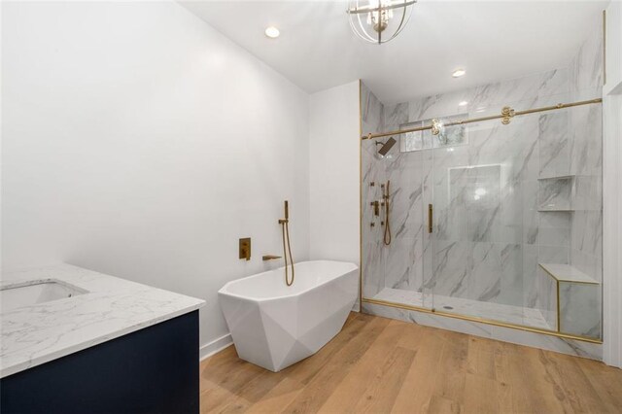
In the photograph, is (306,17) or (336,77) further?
(336,77)

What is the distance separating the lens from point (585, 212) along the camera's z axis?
2.24 meters

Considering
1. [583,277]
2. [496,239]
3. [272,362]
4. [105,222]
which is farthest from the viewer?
[496,239]

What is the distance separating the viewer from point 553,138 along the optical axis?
246cm

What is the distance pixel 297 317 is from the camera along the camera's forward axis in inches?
69.6

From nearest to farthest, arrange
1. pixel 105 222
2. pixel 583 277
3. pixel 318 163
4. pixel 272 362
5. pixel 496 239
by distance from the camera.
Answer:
pixel 105 222 → pixel 272 362 → pixel 583 277 → pixel 496 239 → pixel 318 163

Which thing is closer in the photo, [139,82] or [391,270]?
[139,82]

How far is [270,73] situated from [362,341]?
266cm

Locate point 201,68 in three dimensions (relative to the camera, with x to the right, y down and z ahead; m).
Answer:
(-0.83, -1.06, 2.04)

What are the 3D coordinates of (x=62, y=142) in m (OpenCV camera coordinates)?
(-1.28, -0.33, 1.37)

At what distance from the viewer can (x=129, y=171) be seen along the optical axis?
1.62 meters

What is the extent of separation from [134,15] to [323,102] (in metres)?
1.98

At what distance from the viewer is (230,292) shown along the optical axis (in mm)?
1891

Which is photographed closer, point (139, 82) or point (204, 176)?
point (139, 82)

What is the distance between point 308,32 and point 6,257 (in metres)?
2.34

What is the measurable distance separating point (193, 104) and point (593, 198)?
3193mm

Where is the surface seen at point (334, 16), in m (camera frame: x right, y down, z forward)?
(0.18, -1.42, 1.98)

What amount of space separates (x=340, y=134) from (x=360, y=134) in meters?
0.23

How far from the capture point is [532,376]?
1782 millimetres

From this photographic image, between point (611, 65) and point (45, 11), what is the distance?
3.51 meters

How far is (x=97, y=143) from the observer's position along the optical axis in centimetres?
149

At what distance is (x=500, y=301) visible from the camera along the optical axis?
2521mm

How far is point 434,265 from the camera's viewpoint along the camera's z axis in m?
2.77
